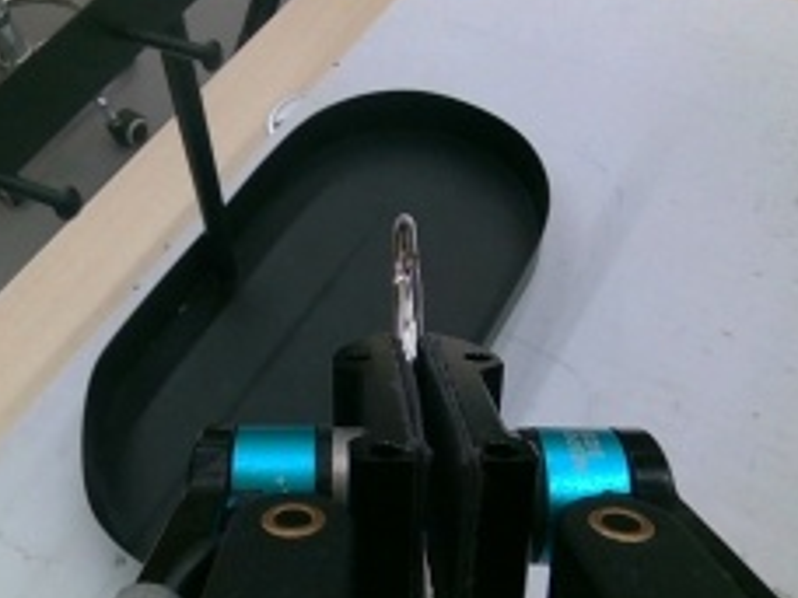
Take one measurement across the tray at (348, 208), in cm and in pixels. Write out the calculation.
True size ≈ 27.4 cm
Edges: (85, 426), (525, 147)
Size in the image = sqrt((525 - 85)^2 + (426 - 147)^2) = 521 px
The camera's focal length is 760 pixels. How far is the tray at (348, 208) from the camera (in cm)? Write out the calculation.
Depth = focal length * true size / size in the image = 760 * 27.4 / 521 = 40.0 cm
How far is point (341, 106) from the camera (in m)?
0.432
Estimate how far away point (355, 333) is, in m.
0.390
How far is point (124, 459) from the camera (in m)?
0.362
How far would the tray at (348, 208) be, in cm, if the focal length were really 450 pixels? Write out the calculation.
Depth = focal length * true size / size in the image = 450 * 27.4 / 521 = 23.7 cm
